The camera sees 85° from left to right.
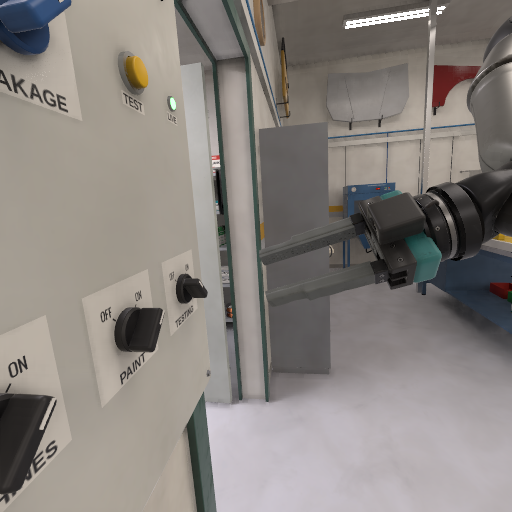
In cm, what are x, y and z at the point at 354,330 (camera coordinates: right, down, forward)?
(98.9, 74.8, 281.9)

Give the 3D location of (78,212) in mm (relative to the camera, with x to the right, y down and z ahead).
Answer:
(-118, -29, 187)

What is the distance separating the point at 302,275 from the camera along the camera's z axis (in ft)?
6.635

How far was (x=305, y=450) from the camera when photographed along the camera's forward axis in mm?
1504

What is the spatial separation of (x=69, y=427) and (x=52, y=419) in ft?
0.054

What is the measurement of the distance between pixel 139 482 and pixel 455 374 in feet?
8.124

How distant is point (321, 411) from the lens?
1.773 meters

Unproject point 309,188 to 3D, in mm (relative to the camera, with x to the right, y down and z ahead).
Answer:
(362, -456, 1899)

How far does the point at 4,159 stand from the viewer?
0.141 m

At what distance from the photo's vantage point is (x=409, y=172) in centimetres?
488.1

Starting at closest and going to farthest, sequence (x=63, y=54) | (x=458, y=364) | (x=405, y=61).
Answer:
(x=63, y=54) < (x=458, y=364) < (x=405, y=61)

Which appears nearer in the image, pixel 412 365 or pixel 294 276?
pixel 294 276

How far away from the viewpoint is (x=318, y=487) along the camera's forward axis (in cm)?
130.7

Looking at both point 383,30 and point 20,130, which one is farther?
point 383,30

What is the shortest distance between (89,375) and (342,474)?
5.297 feet

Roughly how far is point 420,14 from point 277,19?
1808mm

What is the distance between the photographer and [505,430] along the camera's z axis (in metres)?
1.552

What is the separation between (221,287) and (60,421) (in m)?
1.582

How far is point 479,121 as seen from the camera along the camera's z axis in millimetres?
304

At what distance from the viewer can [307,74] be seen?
4.834 metres

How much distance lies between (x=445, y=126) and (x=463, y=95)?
1.706 feet

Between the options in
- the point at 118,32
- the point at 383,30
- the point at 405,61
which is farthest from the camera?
the point at 405,61

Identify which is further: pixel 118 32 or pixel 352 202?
pixel 352 202
